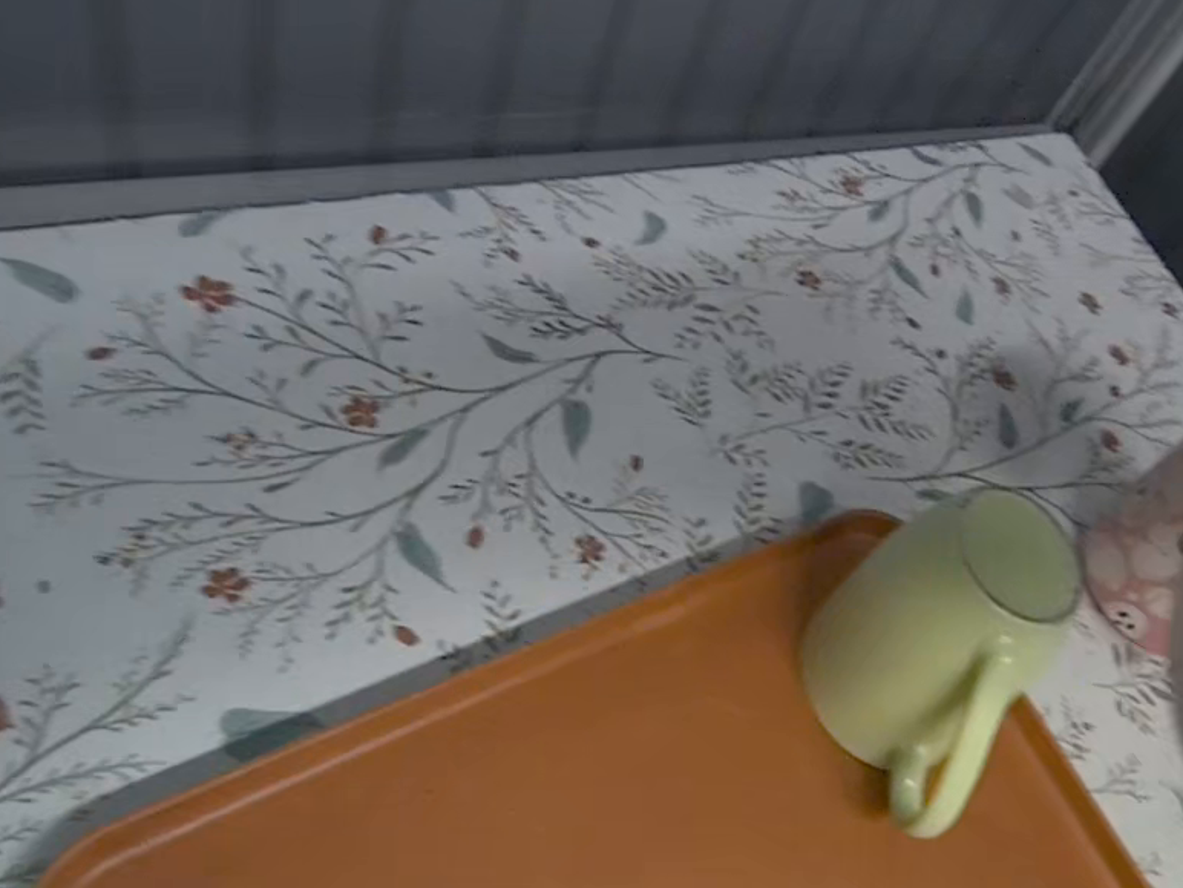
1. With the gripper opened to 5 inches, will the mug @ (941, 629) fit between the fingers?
yes
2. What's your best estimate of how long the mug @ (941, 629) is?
Estimated 4.7 inches.
